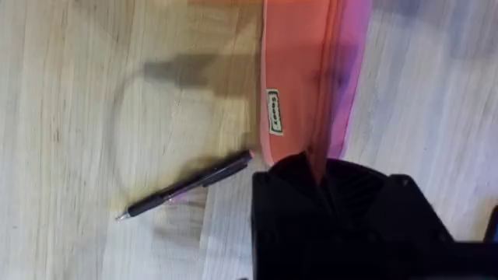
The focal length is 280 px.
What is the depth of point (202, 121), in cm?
26.8
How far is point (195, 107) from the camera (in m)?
0.266
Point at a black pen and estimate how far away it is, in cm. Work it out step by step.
Position in the image: (232, 164)
Edges: (117, 220), (252, 155)
Apparent size = sqrt((252 - 117)^2 + (220 - 155)^2) = 150 px
True size ≈ 14.7 cm
Distance = focal length * true size / apparent size = 280 * 14.7 / 150 = 27.4 cm
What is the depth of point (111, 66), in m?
0.259
